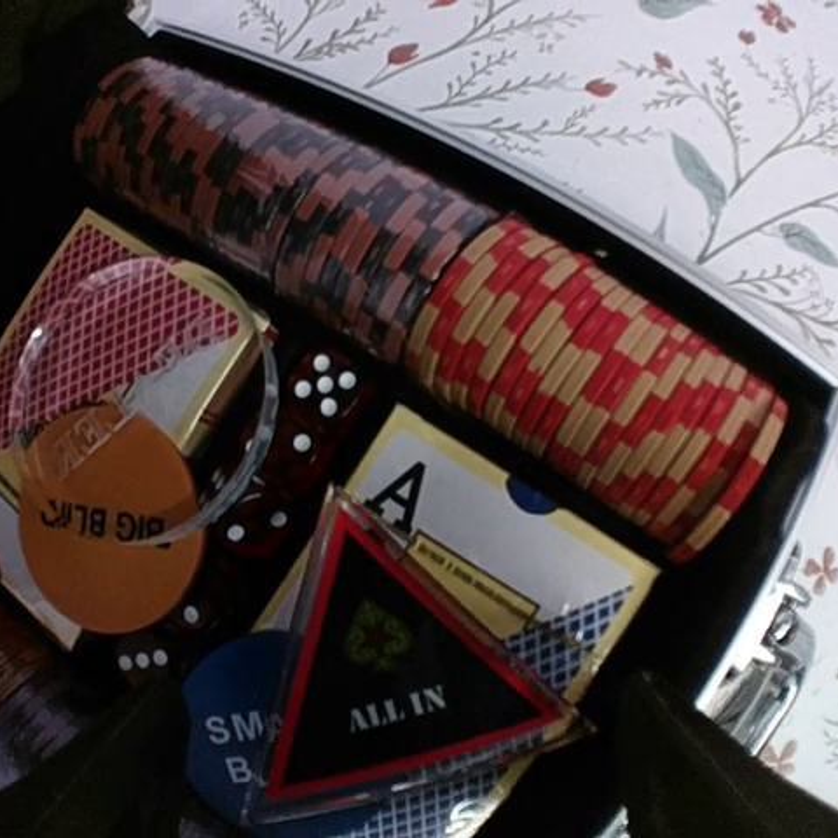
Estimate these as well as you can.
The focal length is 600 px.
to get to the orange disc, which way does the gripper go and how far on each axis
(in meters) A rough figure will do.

0.06 m left, 0.03 m up, 0.03 m forward

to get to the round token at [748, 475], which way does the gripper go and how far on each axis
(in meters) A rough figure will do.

0.06 m right, 0.04 m up, 0.02 m forward

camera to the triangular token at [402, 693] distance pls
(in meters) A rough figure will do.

~0.10 m

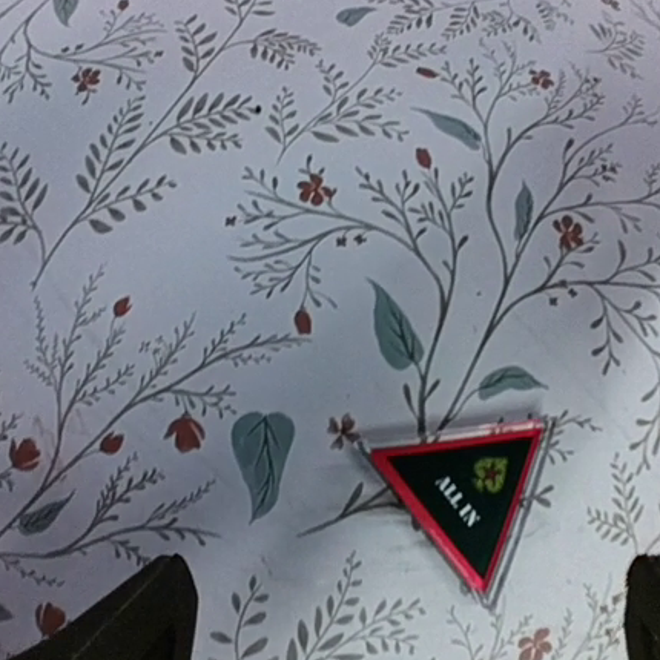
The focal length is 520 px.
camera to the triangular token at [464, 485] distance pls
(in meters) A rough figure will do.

~0.16 m

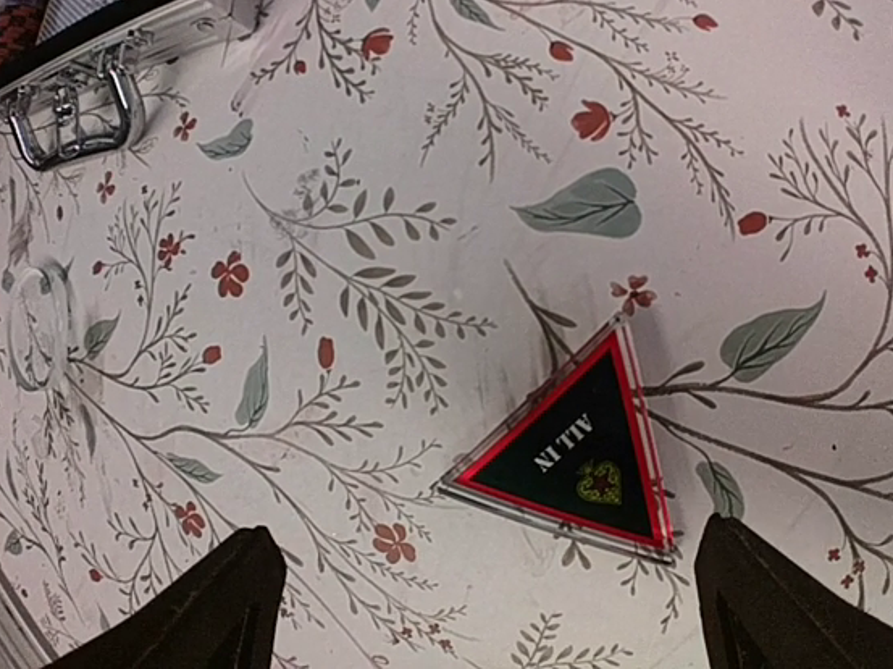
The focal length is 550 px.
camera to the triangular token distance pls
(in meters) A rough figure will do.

~0.14 m

